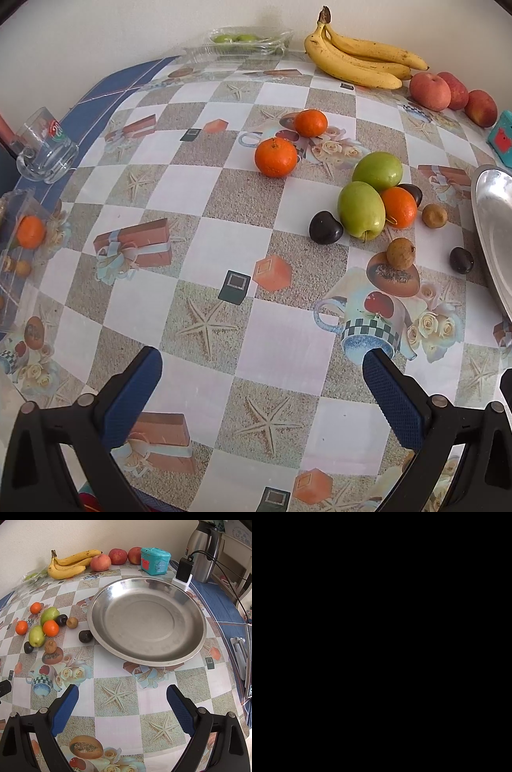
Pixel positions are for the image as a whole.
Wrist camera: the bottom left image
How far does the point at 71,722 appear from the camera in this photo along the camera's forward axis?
142mm

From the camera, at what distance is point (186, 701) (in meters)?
0.075

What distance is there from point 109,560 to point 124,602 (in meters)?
0.206

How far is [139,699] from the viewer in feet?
0.539

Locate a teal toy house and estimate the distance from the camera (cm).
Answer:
[154, 560], 28.7 cm

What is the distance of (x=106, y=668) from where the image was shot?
7.48 inches

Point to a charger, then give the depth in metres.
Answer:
(184,570), 0.247 metres

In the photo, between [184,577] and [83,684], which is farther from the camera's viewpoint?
[184,577]

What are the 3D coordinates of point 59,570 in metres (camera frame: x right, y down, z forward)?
(-0.251, -0.296, 0.334)

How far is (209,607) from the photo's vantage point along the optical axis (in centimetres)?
27.3

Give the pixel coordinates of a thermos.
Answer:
(204, 549)

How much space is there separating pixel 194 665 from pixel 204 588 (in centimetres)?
32.8

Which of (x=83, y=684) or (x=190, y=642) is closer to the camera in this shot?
(x=83, y=684)

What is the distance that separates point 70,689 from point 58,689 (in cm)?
10.8

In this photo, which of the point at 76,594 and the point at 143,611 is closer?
the point at 143,611

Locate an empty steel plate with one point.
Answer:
(148,620)

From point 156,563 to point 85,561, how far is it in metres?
0.257

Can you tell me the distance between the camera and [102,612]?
0.238 metres

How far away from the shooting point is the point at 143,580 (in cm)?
27.2

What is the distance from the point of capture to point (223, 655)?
199 mm

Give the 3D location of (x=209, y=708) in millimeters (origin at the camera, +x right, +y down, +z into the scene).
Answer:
(149, 107, 148)
